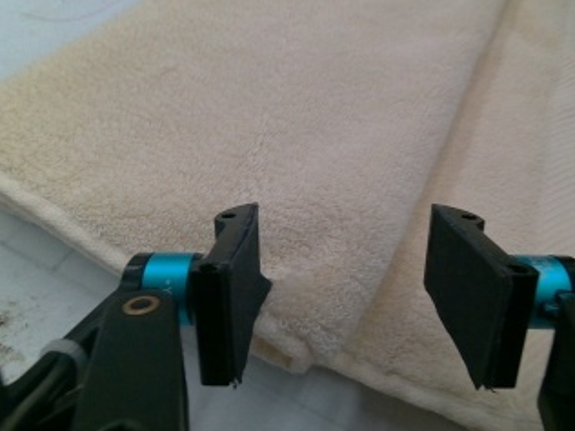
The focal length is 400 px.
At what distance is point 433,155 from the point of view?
0.165m

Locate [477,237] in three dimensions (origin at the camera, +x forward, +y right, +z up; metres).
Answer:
(0.081, 0.040, -0.005)

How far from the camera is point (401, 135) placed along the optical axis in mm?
170

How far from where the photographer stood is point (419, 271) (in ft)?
0.451

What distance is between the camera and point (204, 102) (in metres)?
0.178

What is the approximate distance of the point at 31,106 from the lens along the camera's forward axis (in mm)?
149

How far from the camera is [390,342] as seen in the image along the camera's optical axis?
0.123 m

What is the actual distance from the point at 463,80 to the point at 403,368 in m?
0.147

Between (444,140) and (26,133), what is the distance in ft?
0.540

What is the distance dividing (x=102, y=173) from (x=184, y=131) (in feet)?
0.135

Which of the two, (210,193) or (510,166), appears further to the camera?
(510,166)

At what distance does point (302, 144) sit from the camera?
167 mm

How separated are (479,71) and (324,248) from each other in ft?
0.471

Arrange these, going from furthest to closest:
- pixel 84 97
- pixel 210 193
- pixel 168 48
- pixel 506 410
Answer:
pixel 168 48
pixel 84 97
pixel 210 193
pixel 506 410

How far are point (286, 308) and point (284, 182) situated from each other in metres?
0.058

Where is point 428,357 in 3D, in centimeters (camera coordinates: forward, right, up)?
(12.0, 4.4, -4.4)

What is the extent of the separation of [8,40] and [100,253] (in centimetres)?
17.3

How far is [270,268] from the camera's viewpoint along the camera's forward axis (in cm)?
11.8

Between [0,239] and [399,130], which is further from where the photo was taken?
[399,130]

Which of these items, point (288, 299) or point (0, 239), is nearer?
point (288, 299)

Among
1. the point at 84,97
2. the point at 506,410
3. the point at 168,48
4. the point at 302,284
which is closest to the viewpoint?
the point at 506,410

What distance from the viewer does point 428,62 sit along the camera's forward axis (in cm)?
20.2

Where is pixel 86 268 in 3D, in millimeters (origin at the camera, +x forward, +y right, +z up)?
(140, -70, -18)
